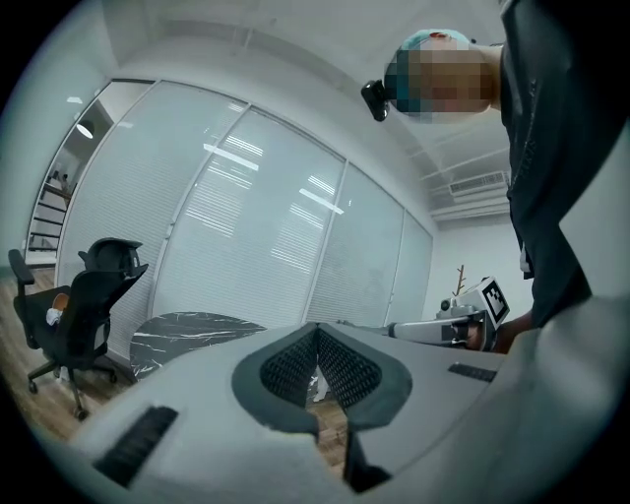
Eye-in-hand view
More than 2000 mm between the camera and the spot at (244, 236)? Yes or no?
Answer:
no
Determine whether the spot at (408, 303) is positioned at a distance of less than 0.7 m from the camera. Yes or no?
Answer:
no
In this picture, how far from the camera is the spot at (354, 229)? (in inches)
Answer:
51 in
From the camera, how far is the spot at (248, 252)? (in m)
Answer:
0.92 m
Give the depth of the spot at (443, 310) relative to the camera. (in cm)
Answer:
19 cm
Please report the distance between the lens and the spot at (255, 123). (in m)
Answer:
0.94 m
